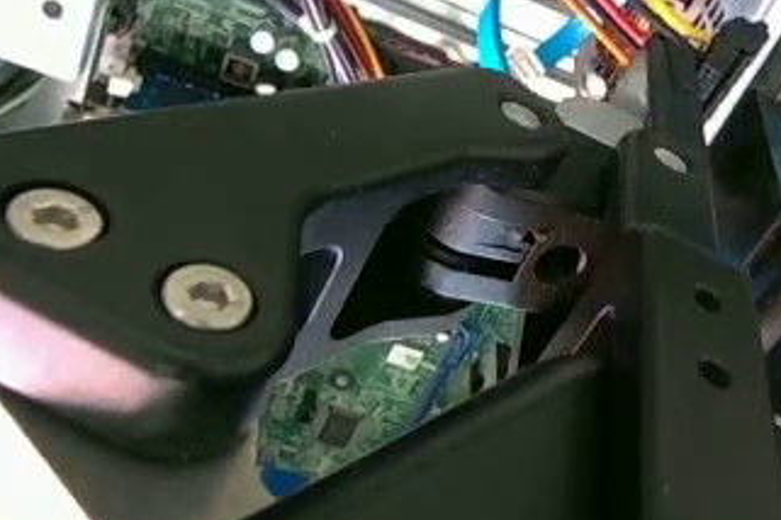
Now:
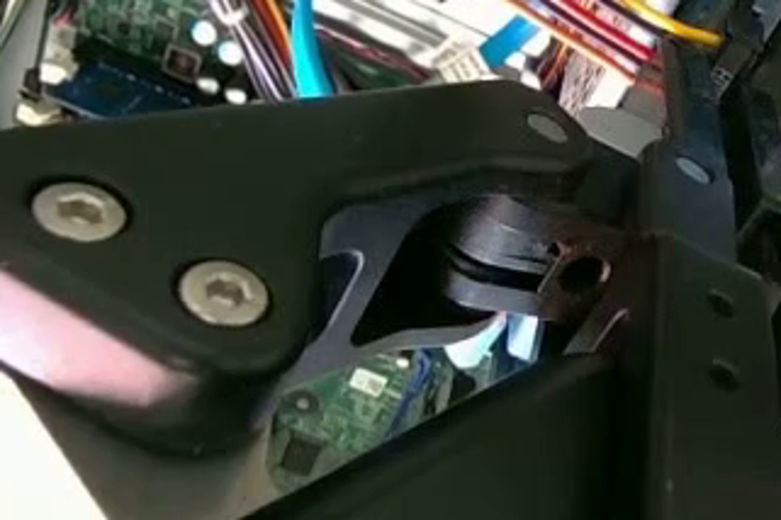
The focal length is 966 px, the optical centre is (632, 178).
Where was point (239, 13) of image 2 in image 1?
[330, 31]
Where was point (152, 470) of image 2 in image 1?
on the gripper
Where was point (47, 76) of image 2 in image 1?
[115, 89]
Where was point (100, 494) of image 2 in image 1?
on the gripper
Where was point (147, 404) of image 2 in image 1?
on the gripper
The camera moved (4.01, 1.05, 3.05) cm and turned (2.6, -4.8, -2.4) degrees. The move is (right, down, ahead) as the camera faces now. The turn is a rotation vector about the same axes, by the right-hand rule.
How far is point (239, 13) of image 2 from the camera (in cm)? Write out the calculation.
In image 1: (330, 31)
Lens distortion: small
Corrected for the turn = (330, 31) rotated by (-2.6, 4.8, 2.4) degrees = (424, 68)
Disparity in x = 424 - 239 = 185 px
Pixels from centre = 424 - 632 = -208 px
Depth = (focal length × move right - pixels from centre × move ahead) / disparity = (966 × 4.01 - (-208) × 3.05) / 185 = (3873.66 - (-634.4)) / 185 = 4508.06 / 185 = 24.4 cm
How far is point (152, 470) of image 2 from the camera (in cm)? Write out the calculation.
In image 1: it moves with the camera, so can't triangulate
Estimated depth ≈ 6.9 cm
